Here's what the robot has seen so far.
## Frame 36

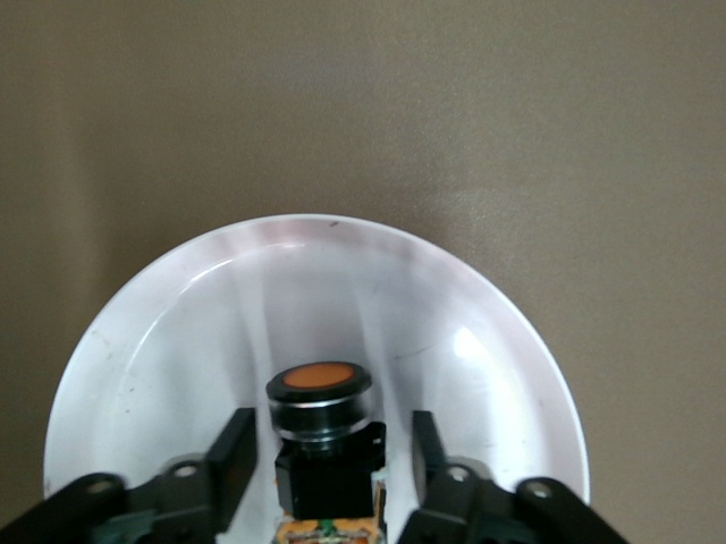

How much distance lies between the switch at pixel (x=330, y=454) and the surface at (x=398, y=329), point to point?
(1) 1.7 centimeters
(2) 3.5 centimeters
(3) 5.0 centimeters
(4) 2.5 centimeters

3

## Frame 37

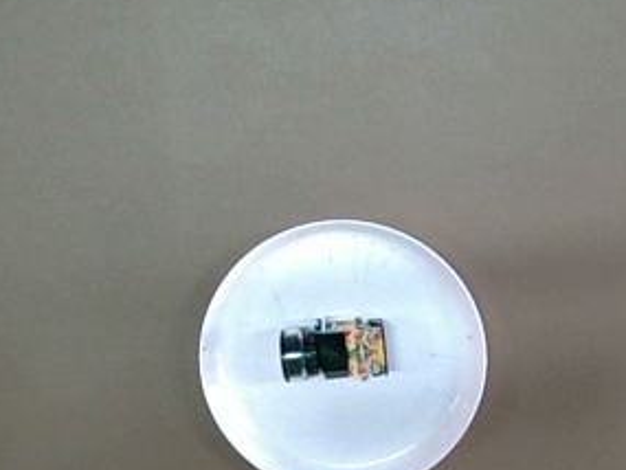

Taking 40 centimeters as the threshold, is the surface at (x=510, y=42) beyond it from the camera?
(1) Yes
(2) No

1

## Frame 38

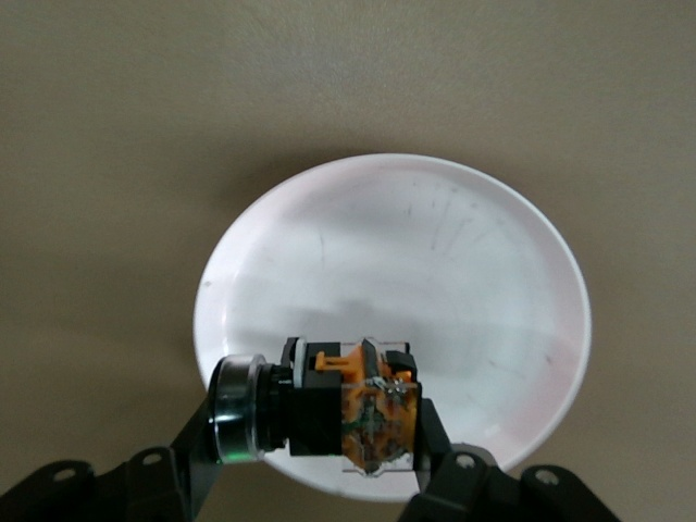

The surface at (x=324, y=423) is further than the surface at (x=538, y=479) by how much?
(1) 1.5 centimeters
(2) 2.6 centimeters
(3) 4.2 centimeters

2

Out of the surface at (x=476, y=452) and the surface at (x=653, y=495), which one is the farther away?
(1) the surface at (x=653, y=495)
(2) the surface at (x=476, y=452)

1

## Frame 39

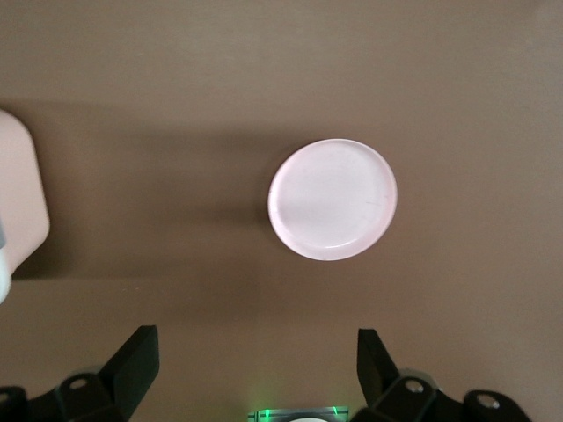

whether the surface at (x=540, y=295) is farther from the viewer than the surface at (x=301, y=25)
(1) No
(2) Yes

2

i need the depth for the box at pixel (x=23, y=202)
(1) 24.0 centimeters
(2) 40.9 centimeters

2

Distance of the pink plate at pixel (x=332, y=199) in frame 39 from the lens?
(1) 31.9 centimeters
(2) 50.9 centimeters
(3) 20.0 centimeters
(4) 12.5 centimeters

2

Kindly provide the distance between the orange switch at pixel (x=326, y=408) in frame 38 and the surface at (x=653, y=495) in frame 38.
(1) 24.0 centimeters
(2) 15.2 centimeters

1

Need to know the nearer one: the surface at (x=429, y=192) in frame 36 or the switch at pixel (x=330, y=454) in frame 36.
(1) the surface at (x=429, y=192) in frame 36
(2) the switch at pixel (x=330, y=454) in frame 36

2

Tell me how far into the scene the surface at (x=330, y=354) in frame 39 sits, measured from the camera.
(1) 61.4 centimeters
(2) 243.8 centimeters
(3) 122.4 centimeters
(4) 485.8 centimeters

1

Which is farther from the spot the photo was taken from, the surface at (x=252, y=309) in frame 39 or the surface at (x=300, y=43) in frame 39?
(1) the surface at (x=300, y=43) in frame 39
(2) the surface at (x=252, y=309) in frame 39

2

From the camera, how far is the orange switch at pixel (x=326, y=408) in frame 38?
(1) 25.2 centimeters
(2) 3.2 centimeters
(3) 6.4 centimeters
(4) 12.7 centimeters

4

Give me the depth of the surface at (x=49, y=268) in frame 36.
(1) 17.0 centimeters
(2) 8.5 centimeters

1

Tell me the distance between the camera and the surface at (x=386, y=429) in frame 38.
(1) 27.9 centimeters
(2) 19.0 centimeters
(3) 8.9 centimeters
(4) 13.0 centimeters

4

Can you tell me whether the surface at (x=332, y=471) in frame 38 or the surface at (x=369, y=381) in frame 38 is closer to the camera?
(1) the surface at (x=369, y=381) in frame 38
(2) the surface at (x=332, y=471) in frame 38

1

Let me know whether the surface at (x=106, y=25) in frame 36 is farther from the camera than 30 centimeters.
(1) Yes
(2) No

2

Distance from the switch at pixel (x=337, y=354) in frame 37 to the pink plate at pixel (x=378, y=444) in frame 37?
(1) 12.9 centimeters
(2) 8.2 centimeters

2

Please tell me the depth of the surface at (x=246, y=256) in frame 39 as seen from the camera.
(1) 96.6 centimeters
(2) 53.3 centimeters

2

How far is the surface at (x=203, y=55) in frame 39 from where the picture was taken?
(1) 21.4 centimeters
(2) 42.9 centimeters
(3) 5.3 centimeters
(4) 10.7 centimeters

2

